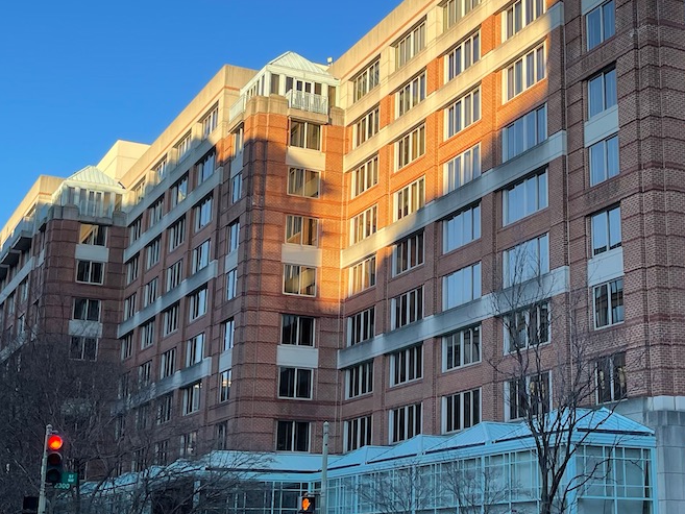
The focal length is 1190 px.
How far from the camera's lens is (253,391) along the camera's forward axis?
61296mm

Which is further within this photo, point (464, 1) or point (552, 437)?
point (464, 1)

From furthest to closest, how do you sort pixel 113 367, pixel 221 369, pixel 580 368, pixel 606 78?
pixel 221 369 → pixel 113 367 → pixel 606 78 → pixel 580 368

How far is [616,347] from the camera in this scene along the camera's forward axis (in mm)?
40040

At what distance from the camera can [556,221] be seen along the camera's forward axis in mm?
45159

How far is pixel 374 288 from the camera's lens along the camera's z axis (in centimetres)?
6091

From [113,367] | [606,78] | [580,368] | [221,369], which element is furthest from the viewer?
[221,369]

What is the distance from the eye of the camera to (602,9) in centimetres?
4449

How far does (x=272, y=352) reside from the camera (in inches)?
2453

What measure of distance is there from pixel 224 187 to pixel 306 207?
20.2 ft

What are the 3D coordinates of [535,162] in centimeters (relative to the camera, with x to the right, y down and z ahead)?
(774, -382, 4716)

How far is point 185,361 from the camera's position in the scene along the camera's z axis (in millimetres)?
71820

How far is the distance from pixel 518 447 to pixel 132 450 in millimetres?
16276

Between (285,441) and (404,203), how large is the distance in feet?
45.4

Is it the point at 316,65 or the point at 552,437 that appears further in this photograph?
the point at 316,65

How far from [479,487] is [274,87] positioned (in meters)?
34.8

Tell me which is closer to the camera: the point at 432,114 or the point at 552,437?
the point at 552,437

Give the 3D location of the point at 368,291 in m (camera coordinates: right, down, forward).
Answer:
(1.38, 1.78, 61.64)

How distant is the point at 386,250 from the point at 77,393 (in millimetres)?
17459

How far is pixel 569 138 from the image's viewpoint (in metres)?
45.1

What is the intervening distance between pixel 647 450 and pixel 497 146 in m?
17.4

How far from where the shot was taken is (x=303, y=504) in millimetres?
27164

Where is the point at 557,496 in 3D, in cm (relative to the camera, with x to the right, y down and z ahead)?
(628, 703, 3435)
